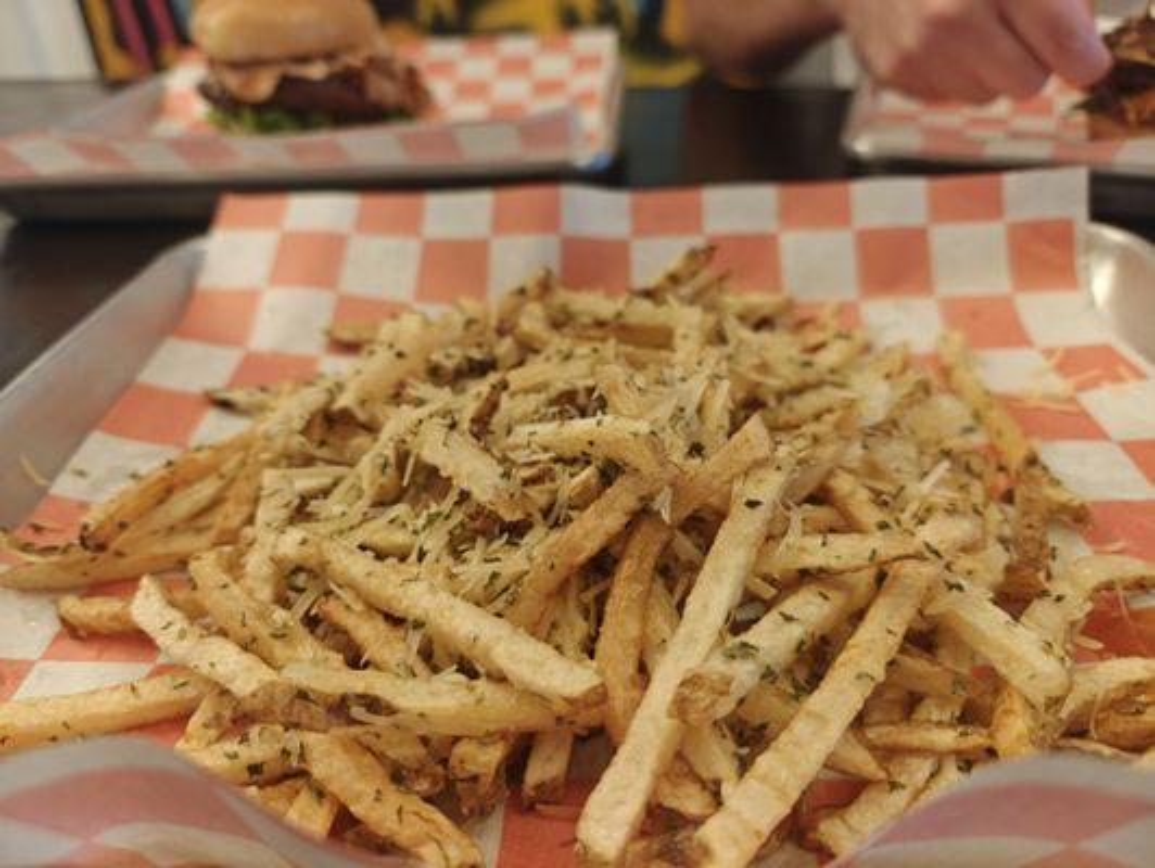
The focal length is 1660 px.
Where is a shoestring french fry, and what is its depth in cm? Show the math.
Position in the image: (450, 619)
Edge pixels: (285, 537), (598, 697)
Apparent size = √((598 - 285)² + (697 - 537)²) = 352 px
True size ≈ 7.5 cm
Depth = focal length · true size / apparent size = 1660 · 7.5 / 352 = 35.4 cm
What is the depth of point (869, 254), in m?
0.52
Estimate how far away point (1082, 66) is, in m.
0.51
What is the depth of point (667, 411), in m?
0.39
